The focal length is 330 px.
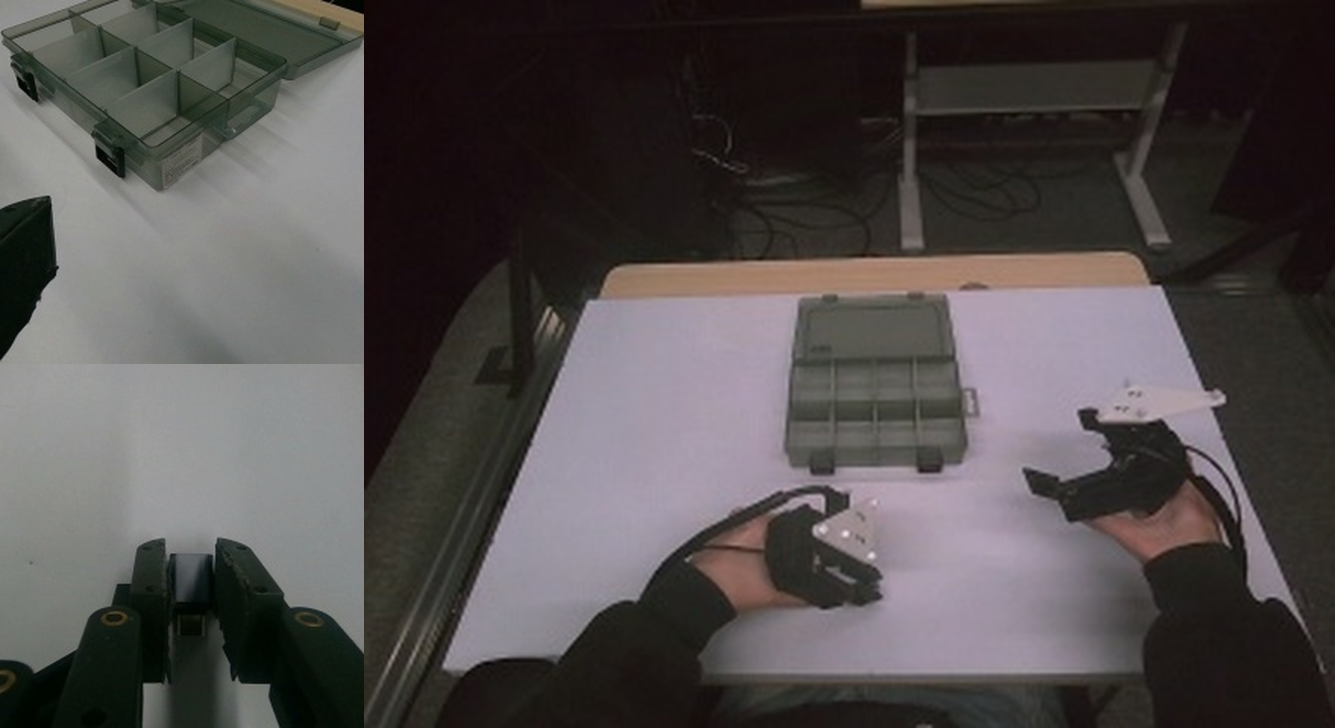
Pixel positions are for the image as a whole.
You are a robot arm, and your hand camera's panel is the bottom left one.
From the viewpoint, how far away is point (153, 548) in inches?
3.66

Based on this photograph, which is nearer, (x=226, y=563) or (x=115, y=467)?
(x=226, y=563)

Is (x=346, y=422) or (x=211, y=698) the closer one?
(x=211, y=698)

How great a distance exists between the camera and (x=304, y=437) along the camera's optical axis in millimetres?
133

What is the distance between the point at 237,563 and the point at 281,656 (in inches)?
0.95

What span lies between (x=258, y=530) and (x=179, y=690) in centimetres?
6.2

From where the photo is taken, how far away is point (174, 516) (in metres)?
0.121

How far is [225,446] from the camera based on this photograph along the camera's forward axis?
130mm

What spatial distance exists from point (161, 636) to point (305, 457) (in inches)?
3.72

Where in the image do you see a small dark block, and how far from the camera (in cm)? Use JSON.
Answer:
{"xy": [190, 581], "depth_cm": 9.3}

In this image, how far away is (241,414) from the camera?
0.134 meters

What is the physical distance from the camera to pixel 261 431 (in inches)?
5.23

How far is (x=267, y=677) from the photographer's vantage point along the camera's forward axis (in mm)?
78

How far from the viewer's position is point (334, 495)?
0.128m

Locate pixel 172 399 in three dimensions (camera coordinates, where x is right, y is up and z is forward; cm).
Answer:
(-0.4, 6.0, 13.4)

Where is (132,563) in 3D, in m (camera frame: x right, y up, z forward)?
(-0.018, -0.006, 0.116)
